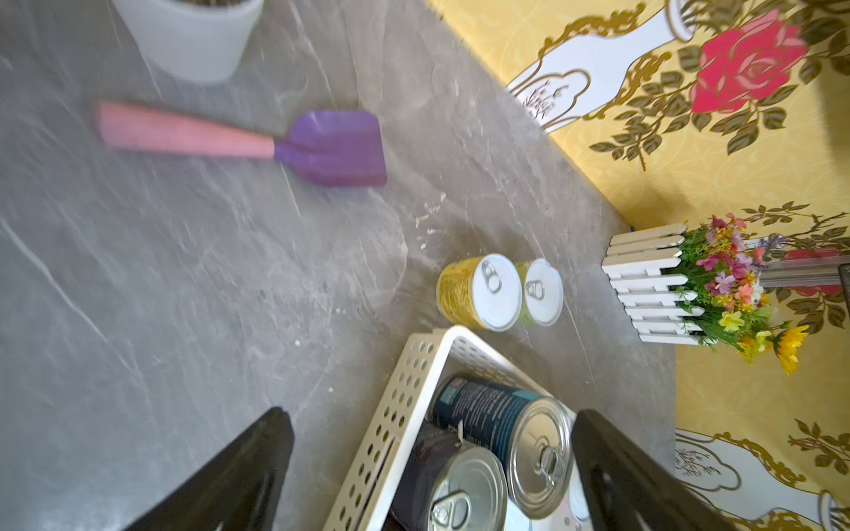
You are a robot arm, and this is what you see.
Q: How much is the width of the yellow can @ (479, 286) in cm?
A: 9 cm
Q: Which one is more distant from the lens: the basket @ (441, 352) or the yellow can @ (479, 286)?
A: the yellow can
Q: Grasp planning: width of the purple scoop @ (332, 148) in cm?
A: 7 cm
